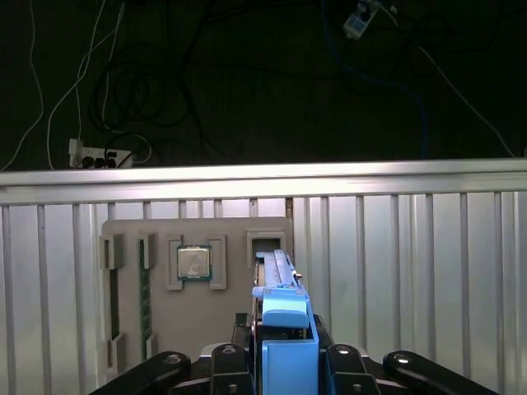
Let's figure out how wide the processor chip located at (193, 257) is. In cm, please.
Something like 3.4 cm.
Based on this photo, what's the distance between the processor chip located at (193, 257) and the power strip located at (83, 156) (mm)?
About 1025 mm, straight-line.
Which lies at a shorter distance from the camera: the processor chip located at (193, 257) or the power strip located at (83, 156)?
The processor chip.
